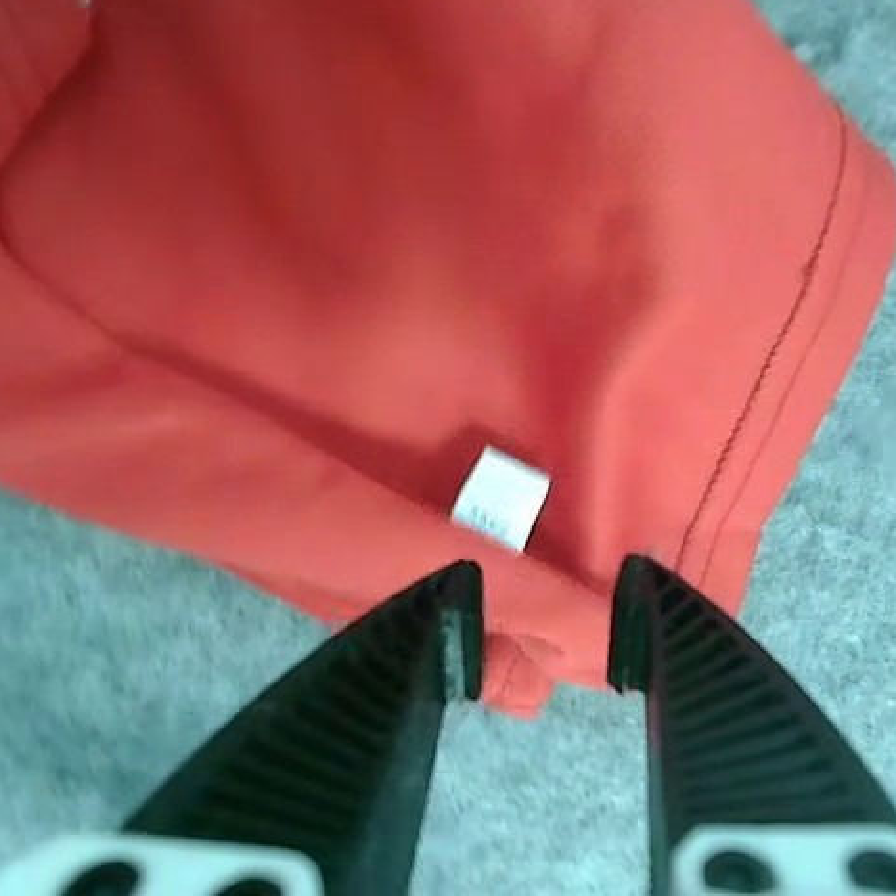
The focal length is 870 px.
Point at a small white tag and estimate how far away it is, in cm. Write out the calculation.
Location: (496, 496)
Endpoints: (466, 480), (537, 515)
Apparent size = √((537 − 466)² + (515 − 480)²) = 79 px
Physical size ≈ 1.6 cm
Distance from the camera = focal length × physical size ÷ apparent size = 870 × 1.6 ÷ 79 = 17.6 cm
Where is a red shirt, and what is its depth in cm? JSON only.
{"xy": [406, 265], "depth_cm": 17.0}
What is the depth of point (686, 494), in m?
0.18
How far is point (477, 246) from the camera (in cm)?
17.0
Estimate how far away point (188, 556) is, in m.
0.19
